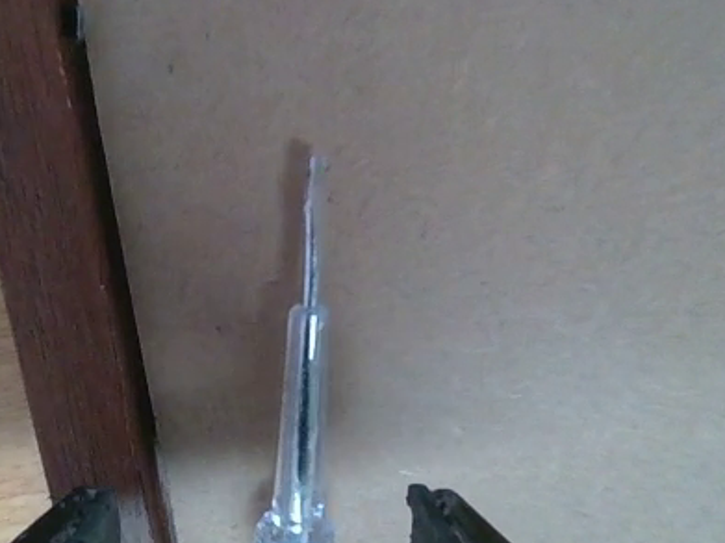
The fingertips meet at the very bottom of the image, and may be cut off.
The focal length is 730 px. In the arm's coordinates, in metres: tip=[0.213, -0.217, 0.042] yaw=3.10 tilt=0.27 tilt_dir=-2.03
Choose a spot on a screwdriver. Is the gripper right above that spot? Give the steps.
Screwdriver: pixel (295, 536)
Spot straight below the gripper: (247, 438)
Offset right in the picture ≈ 0.008 m
Offset up in the picture ≈ -0.018 m
Picture right, in the arm's axes = (cos(yaw), sin(yaw)) = (cos(3.10), sin(3.10)) = (-0.999, 0.042)
Picture up, in the arm's axes = (-sin(yaw), cos(yaw)) = (-0.042, -0.999)
Move = offset right × picture right + offset up × picture up = 0.008 × (-0.999, 0.042) + (-0.018) × (-0.042, -0.999) = (-0.007, 0.018) m
Goal = tip + move = (0.213, -0.217) + (-0.007, 0.018) = (0.206, -0.199) m
Distance to move = √((-0.007)² + 0.018²) = 0.019 m
Lined up (within 0.02 m)? 0.019 < 0.02, so yes
